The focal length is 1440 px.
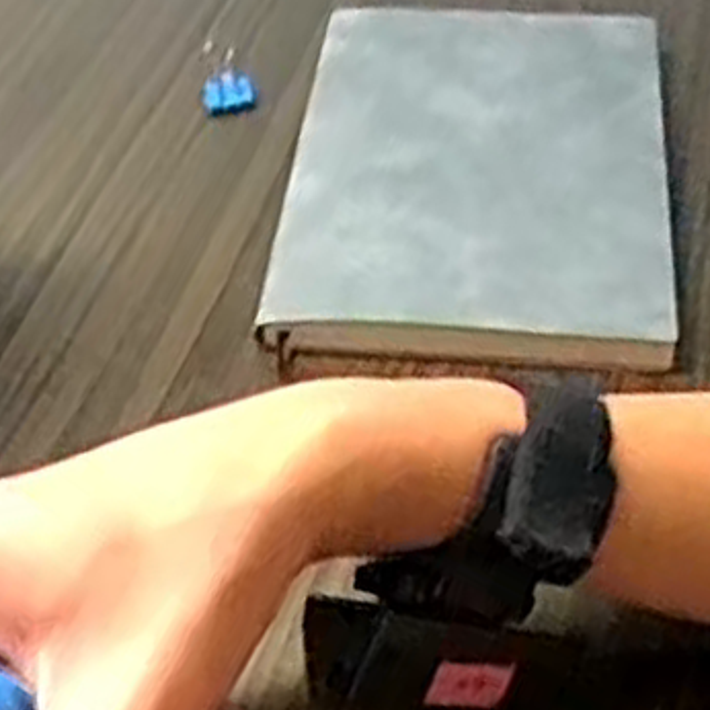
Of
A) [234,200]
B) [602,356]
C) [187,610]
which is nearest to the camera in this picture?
[187,610]

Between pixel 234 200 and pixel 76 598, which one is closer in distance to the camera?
pixel 76 598

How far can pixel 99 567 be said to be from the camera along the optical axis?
1.003ft

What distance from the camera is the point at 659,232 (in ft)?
1.735

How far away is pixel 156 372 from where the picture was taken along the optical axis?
513mm

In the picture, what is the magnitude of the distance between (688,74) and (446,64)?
11.0cm

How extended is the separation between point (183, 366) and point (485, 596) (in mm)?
189

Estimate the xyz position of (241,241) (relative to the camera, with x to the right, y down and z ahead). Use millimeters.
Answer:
(-43, -43, 549)

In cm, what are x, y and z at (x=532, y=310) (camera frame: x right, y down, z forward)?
(6.1, -1.5, 49.4)

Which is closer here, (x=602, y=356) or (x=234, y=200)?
(x=602, y=356)

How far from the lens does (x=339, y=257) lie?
1.721 ft

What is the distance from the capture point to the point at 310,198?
1.830 ft

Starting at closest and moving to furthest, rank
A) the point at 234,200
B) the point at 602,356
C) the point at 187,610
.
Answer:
1. the point at 187,610
2. the point at 602,356
3. the point at 234,200

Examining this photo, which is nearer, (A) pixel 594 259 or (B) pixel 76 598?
(B) pixel 76 598

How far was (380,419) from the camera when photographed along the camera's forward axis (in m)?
0.331

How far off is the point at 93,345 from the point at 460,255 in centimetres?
13.5

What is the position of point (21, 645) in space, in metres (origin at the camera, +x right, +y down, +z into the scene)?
(-0.069, 0.060, 0.301)

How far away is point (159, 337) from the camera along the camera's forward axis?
52.1 cm

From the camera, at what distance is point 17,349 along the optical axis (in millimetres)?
516

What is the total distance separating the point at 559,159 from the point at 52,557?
1.053ft

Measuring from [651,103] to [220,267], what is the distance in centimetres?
19.6

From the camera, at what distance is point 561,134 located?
22.85 inches

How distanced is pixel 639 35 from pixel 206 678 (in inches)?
16.42
